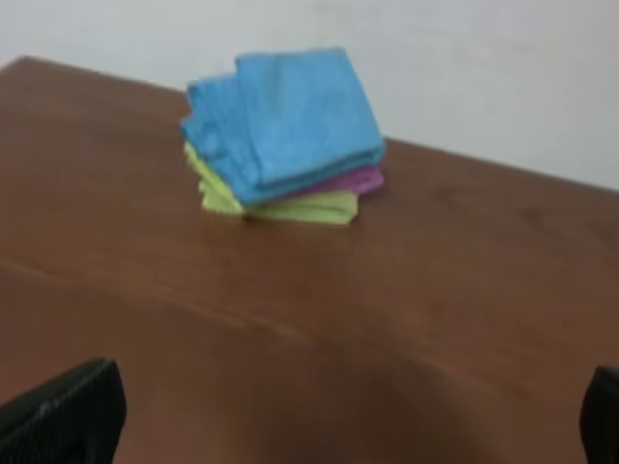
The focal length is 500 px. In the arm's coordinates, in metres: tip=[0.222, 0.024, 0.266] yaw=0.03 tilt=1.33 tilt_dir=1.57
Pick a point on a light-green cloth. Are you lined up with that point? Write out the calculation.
Light-green cloth: pixel (331, 207)
Going straight down, the gripper lands: below the image
Error right in the image ≈ 0.019 m
Error up in the image ≈ 0.355 m
Image right, in the arm's axes = (cos(yaw), sin(yaw)) = (cos(0.03), sin(0.03)) = (1.000, 0.030)
Image up, in the arm's axes = (-sin(yaw), cos(yaw)) = (-0.030, 1.000)
Move = error right * image right + error up * image up = 0.019 * (1.000, 0.030) + 0.355 * (-0.030, 1.000) = (0.008, 0.356) m
Target = tip + move = (0.222, 0.024) + (0.008, 0.356) = (0.230, 0.380) m
Distance to move = sqrt(0.008^2 + 0.356^2) = 0.356 m
Lined up (within 0.02 m)? 0.356 >= 0.02, so no
